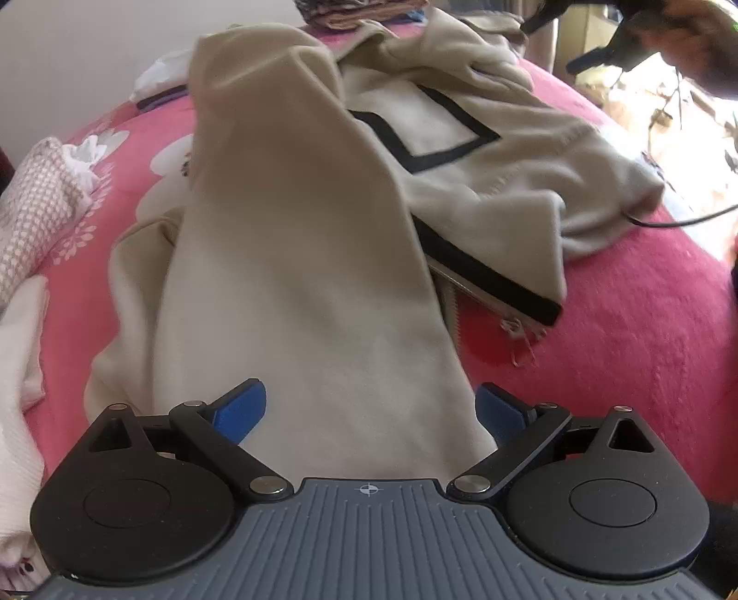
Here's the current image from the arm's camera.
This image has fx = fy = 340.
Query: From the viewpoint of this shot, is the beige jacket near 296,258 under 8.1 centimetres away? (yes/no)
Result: No.
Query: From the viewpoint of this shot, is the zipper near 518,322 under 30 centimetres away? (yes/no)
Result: Yes.
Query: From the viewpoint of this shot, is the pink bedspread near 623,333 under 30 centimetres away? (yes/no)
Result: Yes.
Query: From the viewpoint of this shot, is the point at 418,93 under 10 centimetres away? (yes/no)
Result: No.
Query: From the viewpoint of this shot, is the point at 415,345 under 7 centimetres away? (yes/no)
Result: No.
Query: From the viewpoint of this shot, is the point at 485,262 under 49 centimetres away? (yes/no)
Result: Yes.
